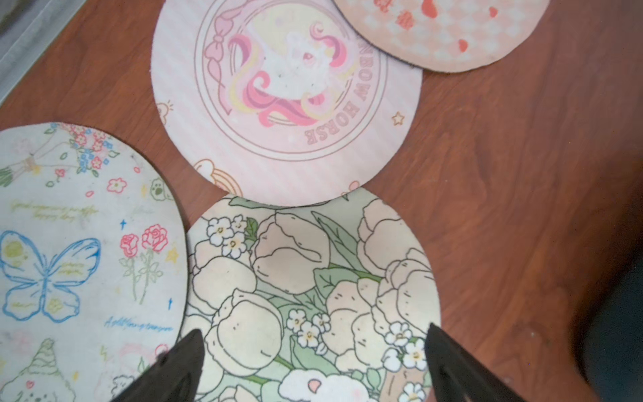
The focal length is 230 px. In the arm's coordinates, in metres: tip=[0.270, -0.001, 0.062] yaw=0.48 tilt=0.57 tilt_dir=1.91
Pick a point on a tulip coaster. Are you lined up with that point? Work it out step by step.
Tulip coaster: pixel (312, 296)
Where the gripper would land: (310, 299)
Gap right in the picture ≈ 0.002 m
Gap up in the picture ≈ 0.002 m
Picture right, in the arm's axes = (cos(yaw), sin(yaw)) = (cos(0.48), sin(0.48)) = (0.887, 0.462)
Picture up, in the arm's axes = (-sin(yaw), cos(yaw)) = (-0.462, 0.887)
Move = gap right × picture right + gap up × picture up = 0.002 × (0.887, 0.462) + 0.002 × (-0.462, 0.887) = (0.001, 0.003) m
Goal = tip + move = (0.270, -0.001) + (0.001, 0.003) = (0.271, 0.002) m
Distance to move = √(0.001² + 0.003²) = 0.003 m
Lined up (within 0.02 m)? 0.003 < 0.02, so yes
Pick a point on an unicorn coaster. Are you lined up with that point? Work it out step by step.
Unicorn coaster: pixel (285, 94)
Where the gripper would land: (310, 299)
Gap right in the picture ≈ -0.016 m
Gap up in the picture ≈ 0.123 m
Picture right, in the arm's axes = (cos(yaw), sin(yaw)) = (cos(0.48), sin(0.48)) = (0.887, 0.462)
Picture up, in the arm's axes = (-sin(yaw), cos(yaw)) = (-0.462, 0.887)
Move = gap right × picture right + gap up × picture up = -0.016 × (0.887, 0.462) + 0.123 × (-0.462, 0.887) = (-0.071, 0.102) m
Goal = tip + move = (0.270, -0.001) + (-0.071, 0.102) = (0.199, 0.101) m
Distance to move = √((-0.071)² + 0.102²) = 0.124 m
Lined up (within 0.02 m)? 0.124 ≥ 0.02, so no
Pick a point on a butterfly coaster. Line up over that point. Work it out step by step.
Butterfly coaster: pixel (80, 261)
Where the gripper would land: (310, 299)
Gap right in the picture ≈ -0.137 m
Gap up in the picture ≈ 0.025 m
Picture right, in the arm's axes = (cos(yaw), sin(yaw)) = (cos(0.48), sin(0.48)) = (0.887, 0.462)
Picture up, in the arm's axes = (-sin(yaw), cos(yaw)) = (-0.462, 0.887)
Move = gap right × picture right + gap up × picture up = -0.137 × (0.887, 0.462) + 0.025 × (-0.462, 0.887) = (-0.133, -0.041) m
Goal = tip + move = (0.270, -0.001) + (-0.133, -0.041) = (0.137, -0.042) m
Distance to move = √((-0.133)² + (-0.041)²) = 0.139 m
Lined up before moving (within 0.02 m)? 0.139 ≥ 0.02, so no
